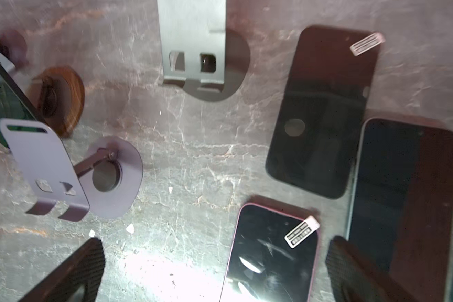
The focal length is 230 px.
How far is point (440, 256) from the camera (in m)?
0.178
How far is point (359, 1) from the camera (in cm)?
23.4
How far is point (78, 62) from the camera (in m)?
0.307
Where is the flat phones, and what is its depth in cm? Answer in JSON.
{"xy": [322, 112], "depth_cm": 21.7}
